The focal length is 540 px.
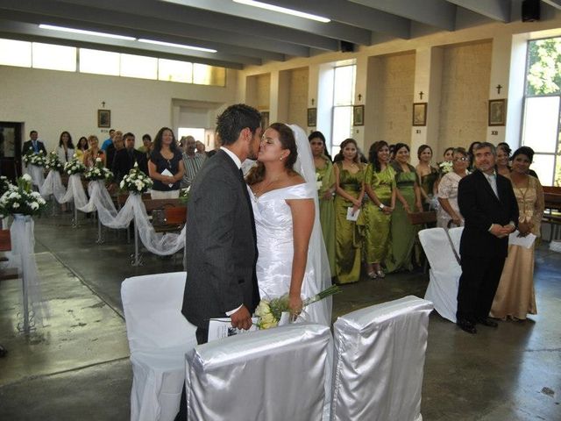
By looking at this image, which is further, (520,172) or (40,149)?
(40,149)

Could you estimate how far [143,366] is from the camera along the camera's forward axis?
2.66 meters

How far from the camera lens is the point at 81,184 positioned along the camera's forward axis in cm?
966

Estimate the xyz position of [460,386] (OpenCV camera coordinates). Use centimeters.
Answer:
(124, 121, 368)

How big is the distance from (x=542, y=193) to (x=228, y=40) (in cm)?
1132

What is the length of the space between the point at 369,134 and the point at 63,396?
1292 centimetres

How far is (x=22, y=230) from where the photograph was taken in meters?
4.43

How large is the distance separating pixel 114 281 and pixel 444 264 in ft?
11.9

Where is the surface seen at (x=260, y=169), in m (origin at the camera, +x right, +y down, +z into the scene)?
(-0.11, -0.23, 3.08)

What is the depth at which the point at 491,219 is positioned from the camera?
14.8 ft

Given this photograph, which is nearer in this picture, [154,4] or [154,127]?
[154,4]

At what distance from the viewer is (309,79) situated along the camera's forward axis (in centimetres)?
1706

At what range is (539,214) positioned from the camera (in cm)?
552

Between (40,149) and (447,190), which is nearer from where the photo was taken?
(447,190)

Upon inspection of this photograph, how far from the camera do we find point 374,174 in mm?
6707

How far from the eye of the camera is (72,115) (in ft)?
58.5

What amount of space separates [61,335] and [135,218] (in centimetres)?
262

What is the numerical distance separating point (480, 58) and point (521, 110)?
172cm

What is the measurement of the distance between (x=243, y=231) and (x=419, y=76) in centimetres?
1221

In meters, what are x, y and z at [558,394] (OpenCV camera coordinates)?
(1.88, 1.24, 3.62)

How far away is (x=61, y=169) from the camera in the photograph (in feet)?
38.8

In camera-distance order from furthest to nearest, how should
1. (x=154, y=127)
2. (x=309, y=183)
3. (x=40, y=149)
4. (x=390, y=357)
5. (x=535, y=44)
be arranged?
1. (x=154, y=127)
2. (x=40, y=149)
3. (x=535, y=44)
4. (x=309, y=183)
5. (x=390, y=357)

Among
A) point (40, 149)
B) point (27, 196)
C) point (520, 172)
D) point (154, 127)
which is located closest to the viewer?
point (27, 196)
